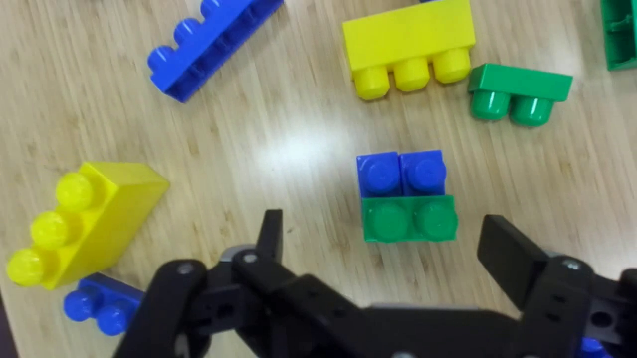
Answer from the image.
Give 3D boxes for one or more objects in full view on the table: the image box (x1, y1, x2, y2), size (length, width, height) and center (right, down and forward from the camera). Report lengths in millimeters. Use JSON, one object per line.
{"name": "yellow toy brick", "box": [7, 162, 169, 289], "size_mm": [95, 33, 97], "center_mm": [-174, 33, 295]}
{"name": "green toy brick", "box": [468, 64, 573, 127], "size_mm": [67, 39, 33], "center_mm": [150, -63, 287]}

